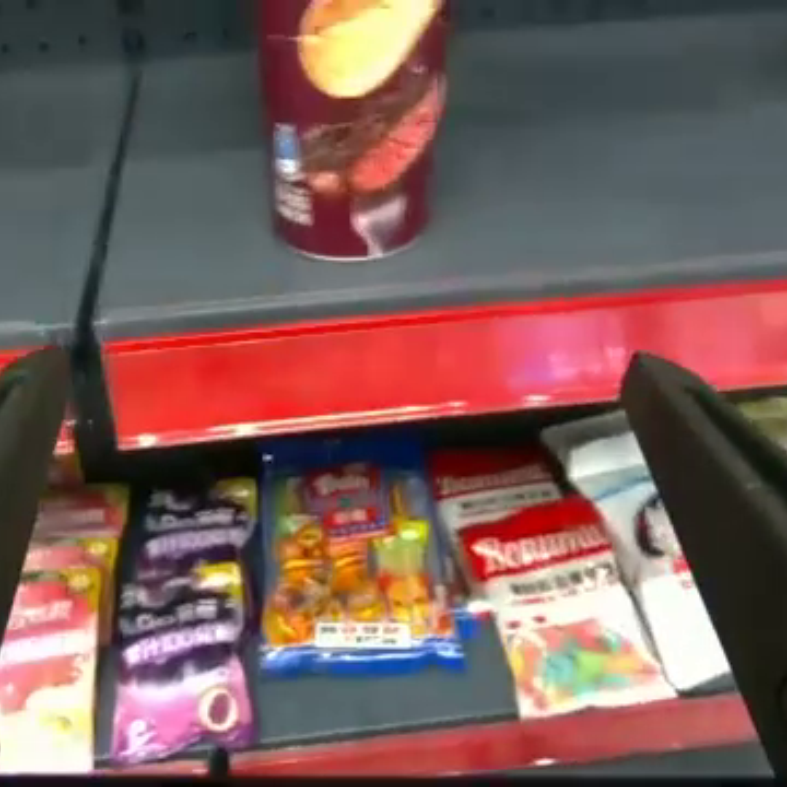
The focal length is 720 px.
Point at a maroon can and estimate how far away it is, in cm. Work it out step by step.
Location: (350, 132)
Edge pixels: (269, 130), (438, 130)
Span in pixels = 438 - 269 = 169 px
True span ≈ 6.1 cm
Distance = focal length × true span / span in pixels = 720 × 6.1 / 169 = 26.0 cm
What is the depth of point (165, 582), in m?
0.64
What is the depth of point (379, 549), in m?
0.63
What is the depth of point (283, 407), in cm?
26.3
